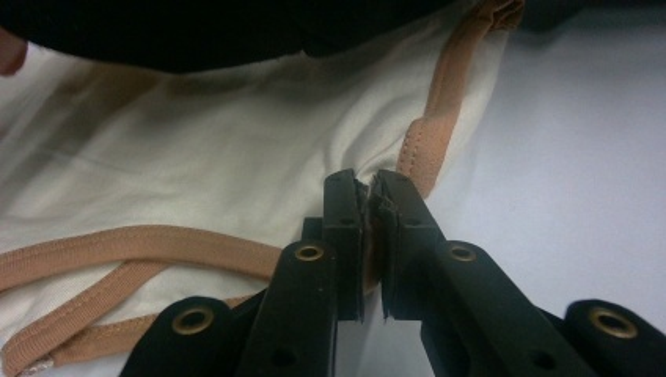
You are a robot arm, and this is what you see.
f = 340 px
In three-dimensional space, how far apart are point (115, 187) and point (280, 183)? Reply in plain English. Roughly 6.1 centimetres in a straight line.
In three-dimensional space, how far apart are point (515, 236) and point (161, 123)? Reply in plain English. Roughly 14.6 centimetres in a straight line.
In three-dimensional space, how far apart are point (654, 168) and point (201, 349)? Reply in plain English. Roughly 16.0 centimetres in a straight line.
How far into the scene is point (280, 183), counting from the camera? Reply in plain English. About 12.1 centimetres.
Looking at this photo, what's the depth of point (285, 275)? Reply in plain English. Depth: 6.4 centimetres.
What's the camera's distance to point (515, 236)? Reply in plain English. I'd estimate 11.5 centimetres.
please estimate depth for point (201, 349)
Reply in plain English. Roughly 5.1 centimetres.
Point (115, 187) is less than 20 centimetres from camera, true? Yes
